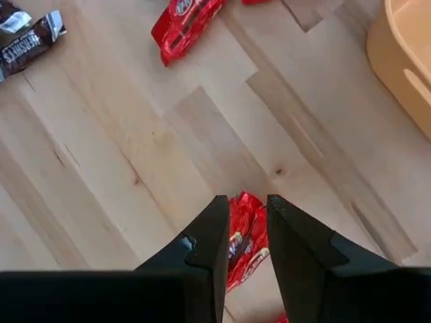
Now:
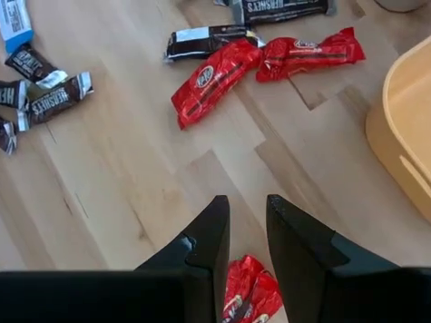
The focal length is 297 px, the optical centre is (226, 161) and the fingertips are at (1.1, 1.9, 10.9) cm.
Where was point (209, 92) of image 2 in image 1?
[191, 20]
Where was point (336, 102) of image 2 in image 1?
[333, 19]
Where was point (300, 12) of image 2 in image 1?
out of view
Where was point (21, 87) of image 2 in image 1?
out of view
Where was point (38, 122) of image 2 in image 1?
[13, 71]
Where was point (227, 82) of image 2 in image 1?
[210, 6]
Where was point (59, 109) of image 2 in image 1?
[33, 55]
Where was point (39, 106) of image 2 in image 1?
[10, 53]
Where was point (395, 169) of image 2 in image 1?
[398, 88]
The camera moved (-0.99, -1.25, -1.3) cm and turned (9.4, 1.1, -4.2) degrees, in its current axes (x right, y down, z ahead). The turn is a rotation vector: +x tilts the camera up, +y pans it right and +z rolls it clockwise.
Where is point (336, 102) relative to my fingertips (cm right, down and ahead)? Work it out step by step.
In image 1: (333, 19)
Lens distortion: small
With the camera's turn undone = (333, 19) rotated by (-9.4, -1.1, 4.2) degrees = (328, 83)
Parallax in y = 83 − 102 = -19 px
Pixels from centre = 83 − 161 = -78 px
Depth = (focal length × move down − pixels from centre × move ahead) ÷ parallax = (297 × (-1.25) − (-78) × (-1.3)) ÷ (-19) = (-371.25 − 101.4) ÷ (-19) = -472.65 ÷ (-19) = 24.9 cm
Right of the camera = (x − centre x) × depth ÷ focal length = (336 − 226) × 24.9 ÷ 297 = 9.2 cm
Down from the camera = (y − centre y) × depth ÷ focal length = (102 − 161) × 24.9 ÷ 297 = -4.9 cm
From the fingertips = (right, down, depth) − fingertips = (9.2, -4.9, 24.9) − (1.1, 1.9, 10.9) = (8.1, -6.8, 14.0) cm
Would the fingertips close on that exact spot? no
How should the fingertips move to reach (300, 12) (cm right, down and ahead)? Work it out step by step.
In image 1: out of view, so can't triangulate
Depth ≈ 25.1 cm
Right of the camera ≈ 6.4 cm
Down from the camera ≈ -12.7 cm
From the fingertips = (right, down, depth) − fingertips = (6.4, -12.7, 25.1) − (1.1, 1.9, 10.9) = (5.3, -14.6, 14.2) cm
Would the fingertips close on that exact spot? no
